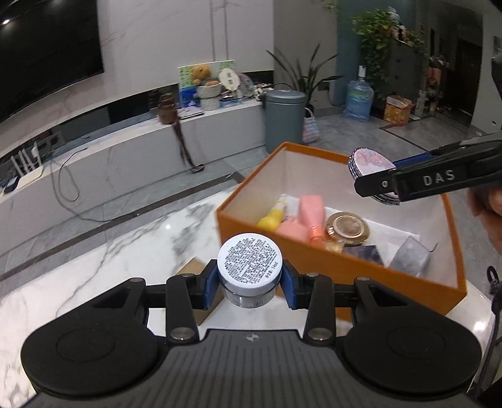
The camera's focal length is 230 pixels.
From this vantage point, how far off is the small round jar at x=250, y=260? Tell me briefly. Around 5.0 inches.
From this vantage point, how far off is the orange box at x=297, y=170? Tell me briefly. Around 16.4 inches.
From this vantage point, how far off is the yellow bottle? Tell me briefly. Around 14.0 inches.
From this vantage point, how far off is the small cardboard box at x=194, y=266? Tell me briefly. Around 10.5 inches.
How wide does the small round jar at x=250, y=260 measure? Tell me briefly. Probably around 1.3 inches.
